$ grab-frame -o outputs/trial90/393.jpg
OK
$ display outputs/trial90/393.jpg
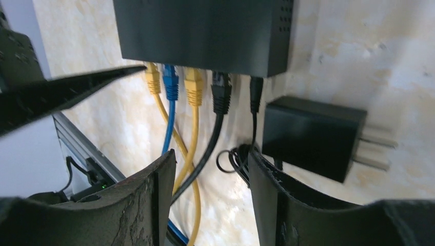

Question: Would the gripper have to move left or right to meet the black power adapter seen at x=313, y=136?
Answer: Right.

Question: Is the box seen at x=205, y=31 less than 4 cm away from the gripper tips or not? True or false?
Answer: False.

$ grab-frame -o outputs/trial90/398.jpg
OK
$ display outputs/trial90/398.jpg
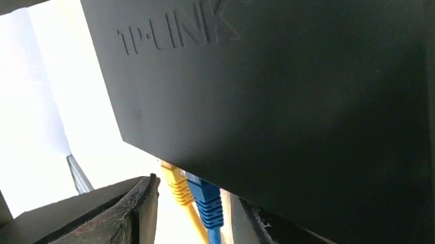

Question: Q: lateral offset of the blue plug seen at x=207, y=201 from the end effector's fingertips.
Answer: Right by 0.6 cm.

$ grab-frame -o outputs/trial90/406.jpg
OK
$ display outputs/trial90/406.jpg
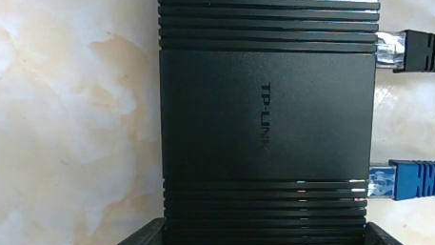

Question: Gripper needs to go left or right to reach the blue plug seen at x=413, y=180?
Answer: Right.

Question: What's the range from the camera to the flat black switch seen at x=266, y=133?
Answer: 12.9 cm.

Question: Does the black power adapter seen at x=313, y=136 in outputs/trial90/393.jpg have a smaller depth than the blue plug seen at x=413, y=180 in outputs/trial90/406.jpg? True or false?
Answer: True.

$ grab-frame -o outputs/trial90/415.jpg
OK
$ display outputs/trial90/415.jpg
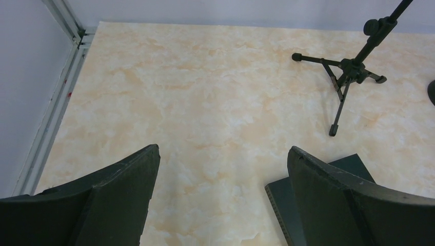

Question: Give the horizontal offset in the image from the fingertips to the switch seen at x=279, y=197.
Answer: Right by 8.3 cm.

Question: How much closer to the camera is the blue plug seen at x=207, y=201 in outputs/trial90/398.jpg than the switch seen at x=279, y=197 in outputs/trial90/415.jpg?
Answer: 16.7 cm.

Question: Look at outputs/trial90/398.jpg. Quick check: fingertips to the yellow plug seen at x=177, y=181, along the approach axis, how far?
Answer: 1.2 cm.

